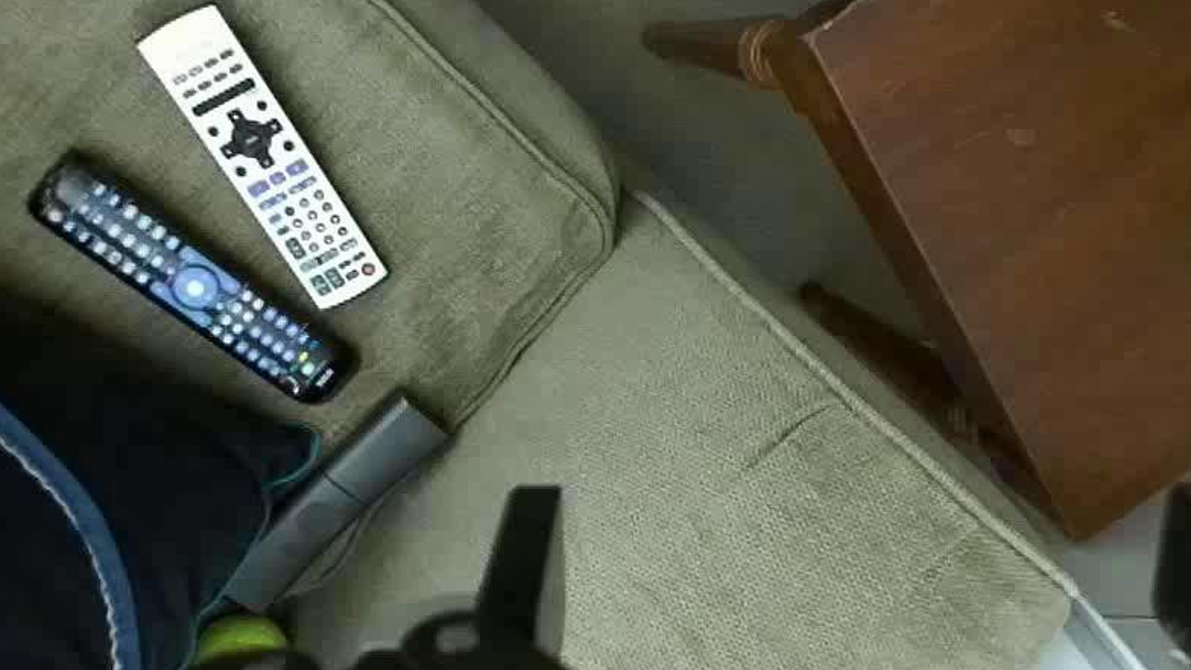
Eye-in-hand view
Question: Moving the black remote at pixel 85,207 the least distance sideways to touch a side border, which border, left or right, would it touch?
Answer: Left.

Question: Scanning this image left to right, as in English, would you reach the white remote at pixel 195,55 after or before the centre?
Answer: Before.

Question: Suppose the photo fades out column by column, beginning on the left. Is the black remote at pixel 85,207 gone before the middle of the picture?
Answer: Yes.

